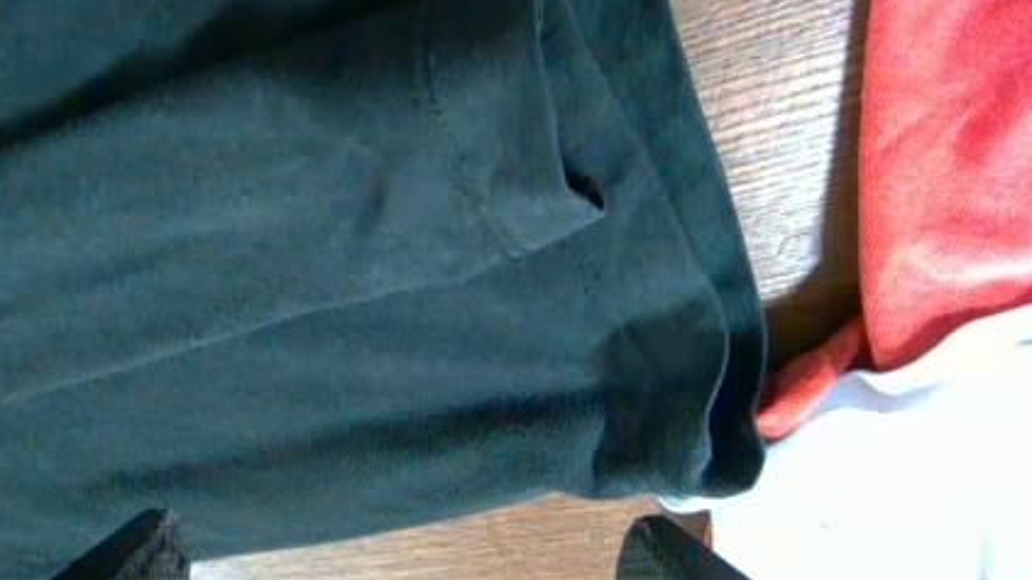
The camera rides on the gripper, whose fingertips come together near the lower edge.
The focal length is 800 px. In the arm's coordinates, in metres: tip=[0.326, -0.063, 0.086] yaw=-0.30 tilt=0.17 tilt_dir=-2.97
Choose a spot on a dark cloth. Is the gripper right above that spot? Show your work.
Dark cloth: at (177, 189)
Going straight down, the gripper lands at: (468, 223)
Error right in the image ≈ -0.068 m
Error up in the image ≈ 0.001 m
Image right, in the arm's axes = (cos(yaw), sin(yaw)) = (cos(-0.30), sin(-0.30)) = (0.955, -0.296)
Image up, in the arm's axes = (-sin(yaw), cos(yaw)) = (0.296, 0.955)
Move = error right * image right + error up * image up = -0.068 * (0.955, -0.296) + 0.001 * (0.296, 0.955) = (-0.065, 0.021) m
Goal = tip + move = (0.326, -0.063) + (-0.065, 0.021) = (0.261, -0.042) m
Distance to move = sqrt((-0.065)^2 + 0.021^2) = 0.068 m
Lined up (within 0.02 m)? 0.068 >= 0.02, so no
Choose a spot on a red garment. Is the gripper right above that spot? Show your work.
Red garment: at (1025, 133)
Going straight down, the gripper lands at: (468, 223)
Error right in the image ≈ 0.096 m
Error up in the image ≈ 0.030 m
Image right, in the arm's axes = (cos(yaw), sin(yaw)) = (cos(-0.30), sin(-0.30)) = (0.955, -0.296)
Image up, in the arm's axes = (-sin(yaw), cos(yaw)) = (0.296, 0.955)
Move = error right * image right + error up * image up = 0.096 * (0.955, -0.296) + 0.030 * (0.296, 0.955) = (0.101, 0.000) m
Goal = tip + move = (0.326, -0.063) + (0.101, 0.000) = (0.427, -0.063) m
Distance to move = sqrt(0.101^2 + 0.000^2) = 0.101 m
Lined up (within 0.02 m)? 0.101 >= 0.02, so no
